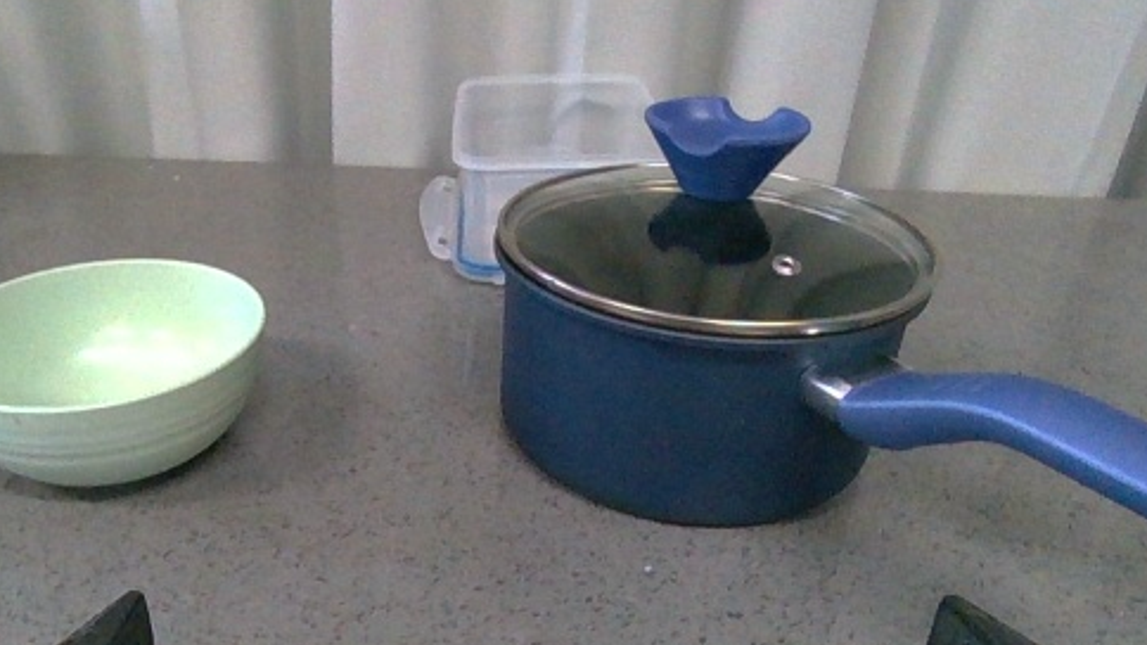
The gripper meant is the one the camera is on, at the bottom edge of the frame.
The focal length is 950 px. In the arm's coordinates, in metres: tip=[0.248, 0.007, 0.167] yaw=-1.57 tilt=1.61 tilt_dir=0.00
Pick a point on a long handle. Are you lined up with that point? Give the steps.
Long handle: pixel (1131, 461)
Spot straight below the gripper: below the image
Error right in the image ≈ 0.162 m
Error up in the image ≈ 0.122 m
Image right, in the arm's axes = (cos(yaw), sin(yaw)) = (cos(-1.57), sin(-1.57)) = (0.001, -1.000)
Image up, in the arm's axes = (-sin(yaw), cos(yaw)) = (1.000, 0.001)
Move = error right · image right + error up · image up = 0.162 · (0.001, -1.000) + 0.122 · (1.000, 0.001) = (0.122, -0.162) m
Target = tip + move = (0.248, 0.007) + (0.122, -0.162) = (0.370, -0.155) m
Distance to move = √(0.122² + (-0.162)²) = 0.203 m
Lined up (within 0.02 m)? 0.203 ≥ 0.02, so no
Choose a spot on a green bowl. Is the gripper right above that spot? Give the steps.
Green bowl: pixel (93, 373)
Spot straight below the gripper: below the image
Error right in the image ≈ -0.173 m
Error up in the image ≈ 0.313 m
Image right, in the arm's axes = (cos(yaw), sin(yaw)) = (cos(-1.57), sin(-1.57)) = (0.001, -1.000)
Image up, in the arm's axes = (-sin(yaw), cos(yaw)) = (1.000, 0.001)
Move = error right · image right + error up · image up = -0.173 · (0.001, -1.000) + 0.313 · (1.000, 0.001) = (0.313, 0.173) m
Target = tip + move = (0.248, 0.007) + (0.313, 0.173) = (0.561, 0.180) m
Distance to move = √(0.313² + 0.173²) = 0.358 m
Lined up (within 0.02 m)? 0.358 ≥ 0.02, so no
